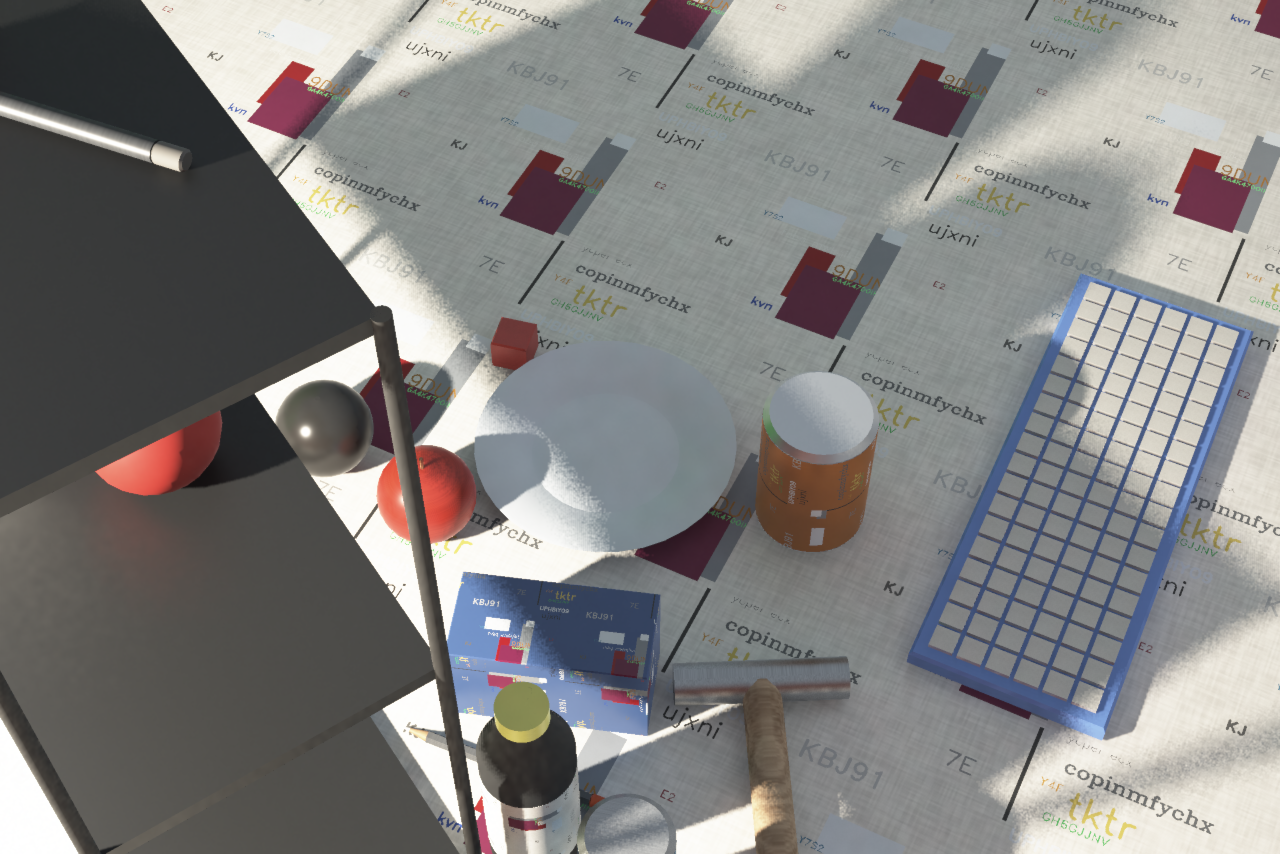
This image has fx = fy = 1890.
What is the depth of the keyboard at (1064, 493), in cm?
123.8
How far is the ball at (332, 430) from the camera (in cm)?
126.6
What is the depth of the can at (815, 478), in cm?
129.8
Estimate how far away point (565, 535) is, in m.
1.259
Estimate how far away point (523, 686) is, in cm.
102.1
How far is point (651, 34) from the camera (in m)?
1.574
